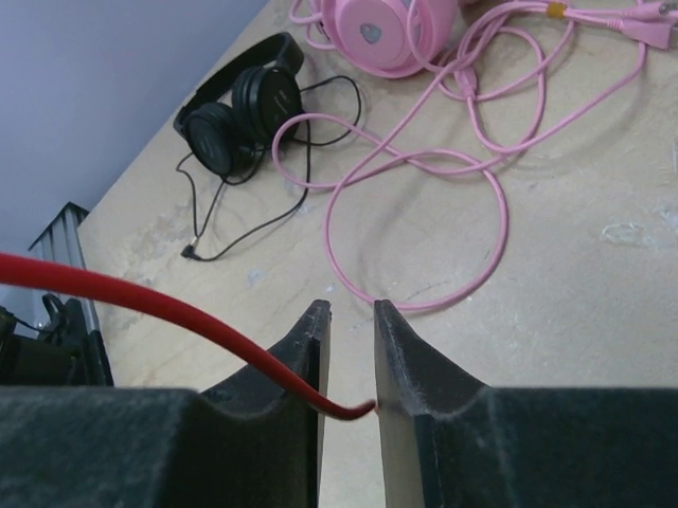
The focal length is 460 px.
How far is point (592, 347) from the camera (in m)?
0.234
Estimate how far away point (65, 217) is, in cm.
65.4
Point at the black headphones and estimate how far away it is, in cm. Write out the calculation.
Pixel: (224, 131)
Endpoints: (196, 156), (299, 49)
Span in the image = sqrt((299 - 196)^2 + (156 - 49)^2) = 149 px
Actual span ≈ 14.6 cm
Distance from the camera = focal length * actual span / span in the image = 460 * 14.6 / 149 = 45.1 cm
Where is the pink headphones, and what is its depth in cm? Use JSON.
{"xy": [364, 25], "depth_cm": 34.1}
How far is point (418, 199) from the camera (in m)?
0.333
